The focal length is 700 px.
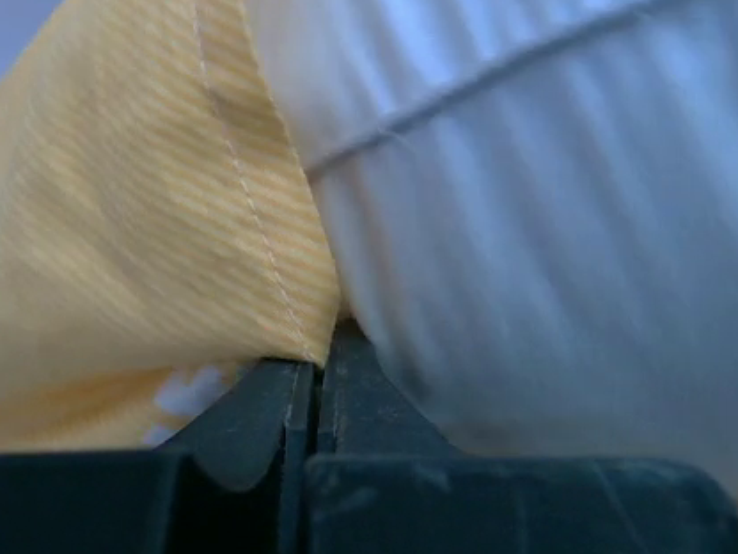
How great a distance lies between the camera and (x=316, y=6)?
0.116 m

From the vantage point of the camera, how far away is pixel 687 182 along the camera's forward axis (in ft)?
0.326

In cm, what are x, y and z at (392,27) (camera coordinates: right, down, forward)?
(0.4, -4.0, 10.9)

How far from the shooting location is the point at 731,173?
97 millimetres

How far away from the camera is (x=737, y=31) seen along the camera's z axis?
0.301 feet

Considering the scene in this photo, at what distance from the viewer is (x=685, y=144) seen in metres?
0.098

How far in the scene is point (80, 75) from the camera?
12.1 centimetres

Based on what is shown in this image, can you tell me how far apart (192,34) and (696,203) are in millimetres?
82

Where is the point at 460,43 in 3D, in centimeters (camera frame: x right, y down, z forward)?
(1.4, -3.6, 10.6)

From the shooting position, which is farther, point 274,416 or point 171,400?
point 171,400

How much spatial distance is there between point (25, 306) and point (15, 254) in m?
0.010

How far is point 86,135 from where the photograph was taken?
12.1cm

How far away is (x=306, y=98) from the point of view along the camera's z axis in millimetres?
119

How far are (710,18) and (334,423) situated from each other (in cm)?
7.3

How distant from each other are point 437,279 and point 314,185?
27 millimetres

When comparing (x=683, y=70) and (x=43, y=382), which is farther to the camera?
(x=43, y=382)

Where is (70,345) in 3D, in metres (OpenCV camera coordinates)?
(-0.056, 0.013, 0.130)

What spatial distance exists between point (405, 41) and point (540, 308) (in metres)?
0.048

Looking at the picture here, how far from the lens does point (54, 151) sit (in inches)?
4.90

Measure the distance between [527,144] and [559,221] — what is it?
0.51 inches
